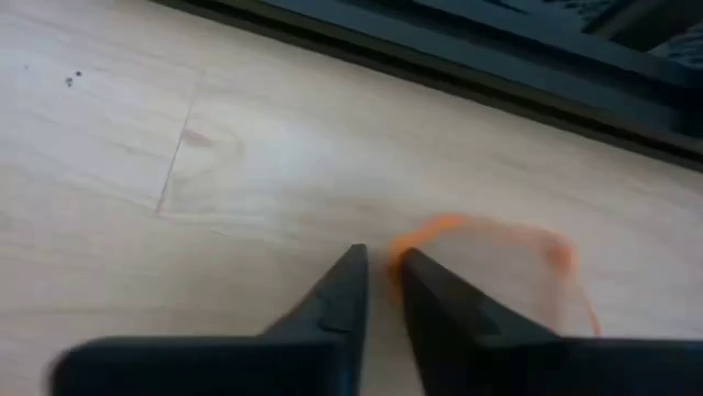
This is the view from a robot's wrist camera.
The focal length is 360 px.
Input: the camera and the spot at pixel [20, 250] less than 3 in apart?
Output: no
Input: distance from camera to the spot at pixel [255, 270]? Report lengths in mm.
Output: roughly 103 mm
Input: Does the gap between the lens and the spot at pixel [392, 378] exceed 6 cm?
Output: yes
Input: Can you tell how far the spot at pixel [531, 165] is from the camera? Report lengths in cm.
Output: roughly 10.8 cm
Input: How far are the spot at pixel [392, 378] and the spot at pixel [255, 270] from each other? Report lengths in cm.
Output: roughly 5.1 cm
